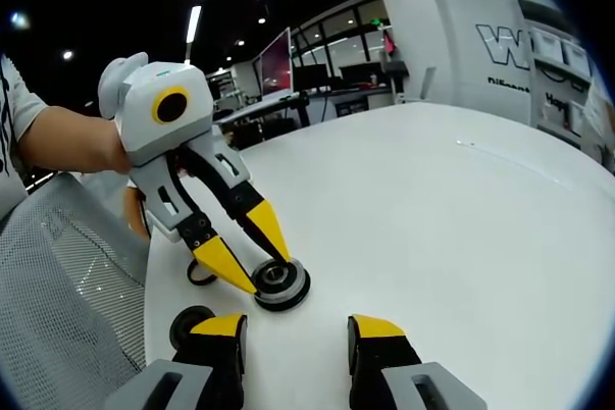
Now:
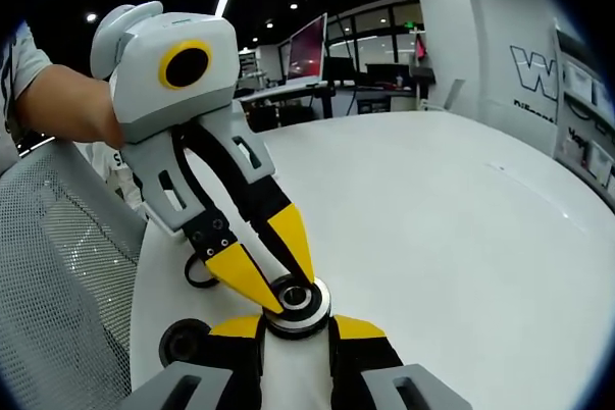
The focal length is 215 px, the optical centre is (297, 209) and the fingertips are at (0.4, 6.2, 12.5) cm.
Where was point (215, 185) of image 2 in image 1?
[205, 193]
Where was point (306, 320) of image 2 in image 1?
[284, 291]
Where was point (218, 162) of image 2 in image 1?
[206, 175]
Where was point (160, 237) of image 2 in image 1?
[165, 245]
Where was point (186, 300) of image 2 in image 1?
[190, 295]
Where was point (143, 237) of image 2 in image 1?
[148, 249]
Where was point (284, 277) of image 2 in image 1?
[267, 261]
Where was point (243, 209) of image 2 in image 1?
[229, 210]
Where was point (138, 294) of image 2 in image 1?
[149, 297]
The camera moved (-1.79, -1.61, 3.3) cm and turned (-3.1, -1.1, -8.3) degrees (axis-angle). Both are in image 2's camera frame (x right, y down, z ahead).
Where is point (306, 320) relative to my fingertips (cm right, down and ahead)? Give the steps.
Same point in image 1: (284, 291)
Lens distortion: too large to triangulate
Estimated depth ≈ 11.1 cm
Right of the camera ≈ 0.5 cm
Down from the camera ≈ 6.3 cm
From the fingertips = (right, down, depth) - fingertips = (0.5, 6.3, 11.1) - (0.4, 6.2, 12.5) = (0.1, 0.1, -1.4) cm
If I closed now, would that point be between the fingertips? yes
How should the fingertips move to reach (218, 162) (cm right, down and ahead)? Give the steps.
Same point in image 1: (206, 175)
Lens distortion: small
Corrected for the turn = (206, 175) rotated by (3.1, 1.1, 8.3) degrees = (216, 151)
Disparity in y = 151 - 162 = -11 px
Pixels from centre = 151 - 209 = -58 px
Depth = (focal length * move down - pixels from centre * move ahead) / disparity = (215 * (-1.61) - (-58) * 3.3) / (-11) = (-346.15 - (-191.4)) / (-11) = -154.75 / (-11) = 14.1 cm
Right of the camera ≈ -5.5 cm
Down from the camera ≈ -3.2 cm
From the fingertips = (right, down, depth) - fingertips = (-5.5, -3.2, 14.1) - (0.4, 6.2, 12.5) = (-5.9, -9.4, 1.6) cm
If I closed now, would that point be between the fingertips? no
